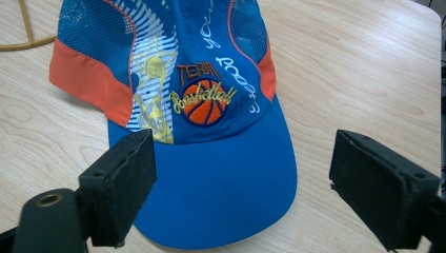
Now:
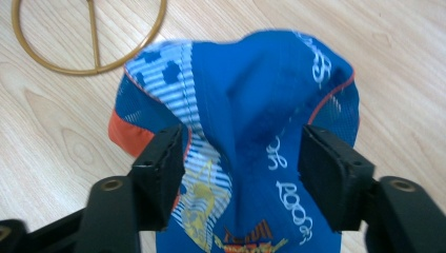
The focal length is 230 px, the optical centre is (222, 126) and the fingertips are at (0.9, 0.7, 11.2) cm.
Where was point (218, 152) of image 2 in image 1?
[161, 24]
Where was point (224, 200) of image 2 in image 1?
[173, 58]
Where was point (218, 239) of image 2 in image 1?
[175, 96]
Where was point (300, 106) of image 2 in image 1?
out of view
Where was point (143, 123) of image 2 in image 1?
[89, 50]
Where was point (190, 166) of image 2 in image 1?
[139, 49]
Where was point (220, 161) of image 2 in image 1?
[164, 31]
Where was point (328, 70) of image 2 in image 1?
out of view
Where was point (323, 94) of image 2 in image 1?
out of view
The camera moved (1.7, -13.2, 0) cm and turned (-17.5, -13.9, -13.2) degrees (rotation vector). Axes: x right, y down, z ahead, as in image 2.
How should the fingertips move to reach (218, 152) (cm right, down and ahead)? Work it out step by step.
Same point in image 1: (161, 24)
Lens distortion: small
Without the rotation = (161, 24) rotated by (17.5, 13.9, 13.2) degrees = (250, -80)
Parallax in y = -80 − 152 = -232 px
Pixels from centre = -80 − 126 = -206 px
Depth = (focal length × move down − pixels from centre × move ahead) ÷ parallax = (230 × (-13.2) − (-206) × 0) ÷ (-232) = (-3036 − 0) ÷ (-232) = -3036 ÷ (-232) = 13.1 cm
Right of the camera = (x − centre x) × depth ÷ focal length = (218 − 222) × 13.1 ÷ 230 = -0.2 cm
Down from the camera = (y − centre y) × depth ÷ focal length = (152 − 126) × 13.1 ÷ 230 = 1.5 cm
Offset = (right, down, depth) − fingertips = (-0.2, 1.5, 13.1) − (0.9, 0.7, 11.2) = (-1.1, 0.8, 1.9) cm
Between the fingers? no
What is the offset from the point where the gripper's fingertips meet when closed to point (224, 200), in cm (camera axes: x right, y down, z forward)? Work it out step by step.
Same point in image 1: (173, 58)
Lens distortion: small
Without the rotation = (173, 58) rotated by (17.5, 13.9, 13.2) degrees = (254, -31)
Parallax in y = -31 − 200 = -231 px
Pixels from centre = -31 − 126 = -157 px
Depth = (focal length × move down − pixels from centre × move ahead) ÷ parallax = (230 × (-13.2) − (-157) × 0) ÷ (-231) = (-3036 − 0) ÷ (-231) = -3036 ÷ (-231) = 13.1 cm
Right of the camera = (x − centre x) × depth ÷ focal length = (224 − 222) × 13.1 ÷ 230 = 0.1 cm
Down from the camera = (y − centre y) × depth ÷ focal length = (200 − 126) × 13.1 ÷ 230 = 4.2 cm
Offset = (right, down, depth) − fingertips = (0.1, 4.2, 13.1) − (0.9, 0.7, 11.2) = (-0.8, 3.5, 1.9) cm
Between the fingers? no
